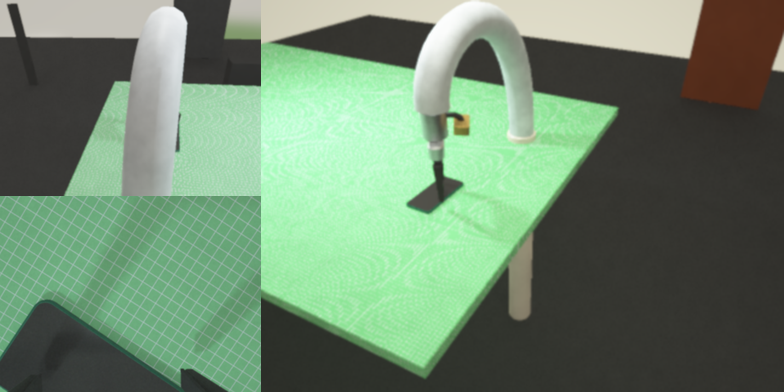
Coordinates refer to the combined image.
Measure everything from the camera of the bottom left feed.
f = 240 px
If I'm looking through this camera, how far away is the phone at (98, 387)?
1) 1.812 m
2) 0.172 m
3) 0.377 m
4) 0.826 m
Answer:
2) 0.172 m
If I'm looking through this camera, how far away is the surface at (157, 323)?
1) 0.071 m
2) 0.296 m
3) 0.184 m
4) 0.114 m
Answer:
3) 0.184 m
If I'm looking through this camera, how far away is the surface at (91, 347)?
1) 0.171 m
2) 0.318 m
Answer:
1) 0.171 m
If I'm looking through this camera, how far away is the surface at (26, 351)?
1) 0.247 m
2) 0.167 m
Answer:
2) 0.167 m
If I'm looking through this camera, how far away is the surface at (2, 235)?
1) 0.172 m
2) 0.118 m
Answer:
1) 0.172 m
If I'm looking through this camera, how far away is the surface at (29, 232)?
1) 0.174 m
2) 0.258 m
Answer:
1) 0.174 m
